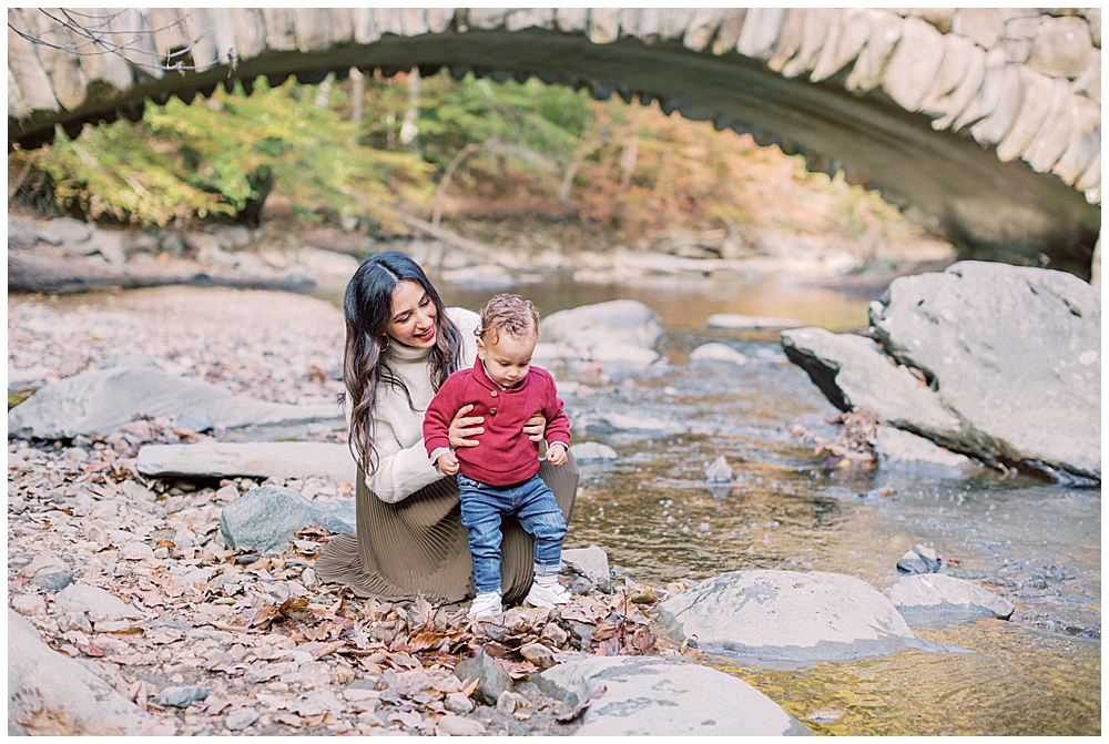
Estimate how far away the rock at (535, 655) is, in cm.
252.1
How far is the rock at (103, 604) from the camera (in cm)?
256.4
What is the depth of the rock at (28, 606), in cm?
245.3
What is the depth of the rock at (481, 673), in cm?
232.4
